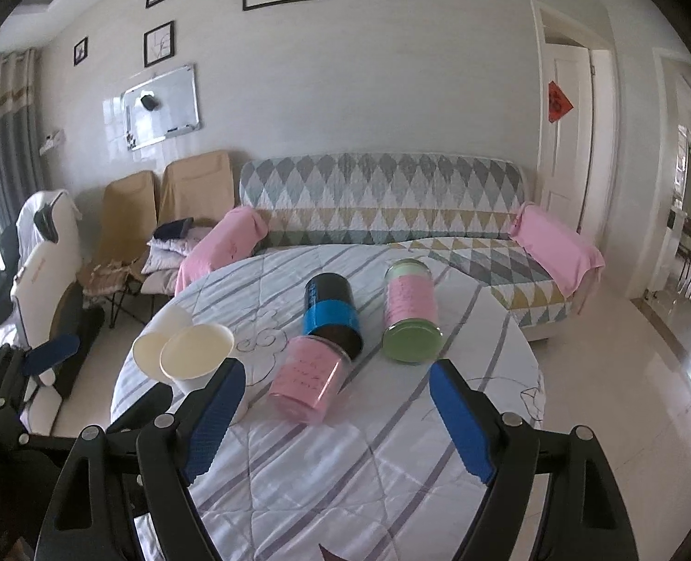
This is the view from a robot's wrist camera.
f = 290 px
- which is deeper the point at column 246, row 357 or the point at column 342, row 146
- the point at column 342, row 146
- Between the point at column 342, row 146 and the point at column 418, row 306, what's the distance?
- 1.332 m
- Q: distance between the point at column 473, row 190 and the point at column 246, row 357?
- 1.393 m
- Check whether the distance from the camera to the point at column 183, row 298 is below 0.2 m.
- no
- What's the camera depth reading for the point at column 418, row 306?
- 0.288 m
- What's farther from the viewpoint: the point at column 473, row 190 or the point at column 132, row 398?
- the point at column 473, row 190
